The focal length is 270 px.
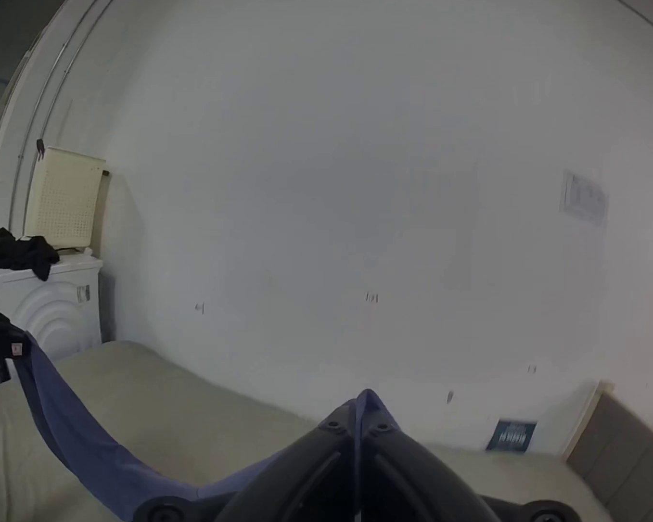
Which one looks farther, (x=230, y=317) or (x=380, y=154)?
(x=230, y=317)

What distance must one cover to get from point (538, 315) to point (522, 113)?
27.70 inches

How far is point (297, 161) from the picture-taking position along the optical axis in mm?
889

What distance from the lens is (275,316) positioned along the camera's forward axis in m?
0.909

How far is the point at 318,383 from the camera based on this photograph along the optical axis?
2.861 feet

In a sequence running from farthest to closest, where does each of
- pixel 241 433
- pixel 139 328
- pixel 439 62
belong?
pixel 139 328, pixel 439 62, pixel 241 433

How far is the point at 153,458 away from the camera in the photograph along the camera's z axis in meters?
0.487

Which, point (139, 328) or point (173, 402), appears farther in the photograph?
point (139, 328)

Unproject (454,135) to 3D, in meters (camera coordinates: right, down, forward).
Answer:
(0.393, -0.416, 0.761)

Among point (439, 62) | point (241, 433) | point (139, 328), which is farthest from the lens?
point (139, 328)

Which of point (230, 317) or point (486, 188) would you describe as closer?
point (486, 188)

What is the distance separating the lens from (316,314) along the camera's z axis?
872mm

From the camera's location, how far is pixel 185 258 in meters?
1.013

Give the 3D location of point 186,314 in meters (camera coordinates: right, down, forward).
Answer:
(-0.574, 0.201, 1.014)

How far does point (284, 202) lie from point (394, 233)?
0.373 m

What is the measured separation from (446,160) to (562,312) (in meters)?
0.646

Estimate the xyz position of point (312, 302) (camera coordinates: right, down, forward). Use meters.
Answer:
(-0.046, 0.132, 0.876)

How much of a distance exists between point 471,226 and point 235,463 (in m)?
0.956

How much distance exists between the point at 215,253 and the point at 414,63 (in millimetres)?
994

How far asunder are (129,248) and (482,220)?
147.5cm

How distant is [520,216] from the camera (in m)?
0.711

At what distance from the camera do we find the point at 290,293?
89.5 centimetres

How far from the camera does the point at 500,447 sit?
70.3 cm
